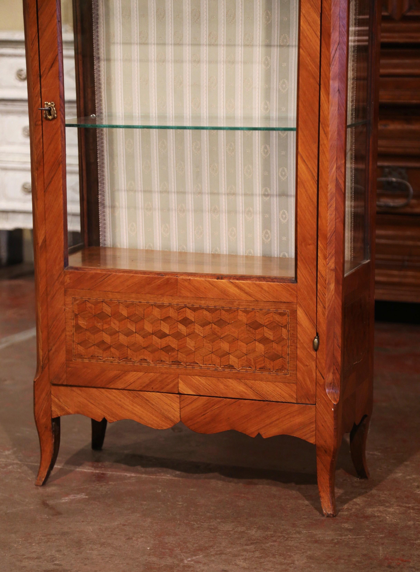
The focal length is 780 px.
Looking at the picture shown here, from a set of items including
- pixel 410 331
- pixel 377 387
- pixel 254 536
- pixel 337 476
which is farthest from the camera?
pixel 410 331

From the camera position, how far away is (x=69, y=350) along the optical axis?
2.16 m

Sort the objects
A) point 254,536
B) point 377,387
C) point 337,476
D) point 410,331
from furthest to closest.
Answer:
point 410,331 > point 377,387 > point 337,476 > point 254,536

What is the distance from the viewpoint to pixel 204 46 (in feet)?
6.66

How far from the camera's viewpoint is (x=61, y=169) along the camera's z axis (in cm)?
208

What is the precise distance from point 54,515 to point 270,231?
3.11 feet

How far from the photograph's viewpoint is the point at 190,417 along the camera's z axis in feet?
6.92

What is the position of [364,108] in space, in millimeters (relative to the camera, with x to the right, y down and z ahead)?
(411, -475, 2094)

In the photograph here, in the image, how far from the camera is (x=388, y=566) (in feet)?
5.99

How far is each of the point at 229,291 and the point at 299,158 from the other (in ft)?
1.26

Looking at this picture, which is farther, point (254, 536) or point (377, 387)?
point (377, 387)

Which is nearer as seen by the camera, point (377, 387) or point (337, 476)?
point (337, 476)

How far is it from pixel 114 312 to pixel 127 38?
73cm

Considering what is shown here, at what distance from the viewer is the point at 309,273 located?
197 cm

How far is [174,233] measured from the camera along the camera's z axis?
7.06 feet

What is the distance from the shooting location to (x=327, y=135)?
1890mm

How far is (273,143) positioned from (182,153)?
0.82 feet

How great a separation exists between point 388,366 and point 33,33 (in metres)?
2.11

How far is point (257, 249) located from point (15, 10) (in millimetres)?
3271

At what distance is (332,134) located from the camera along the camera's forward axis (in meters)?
1.89

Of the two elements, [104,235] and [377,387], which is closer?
[104,235]

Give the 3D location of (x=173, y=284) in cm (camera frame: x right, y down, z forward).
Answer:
(-10, 0, 206)

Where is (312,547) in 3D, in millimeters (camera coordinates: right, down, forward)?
(251, 640, 1913)
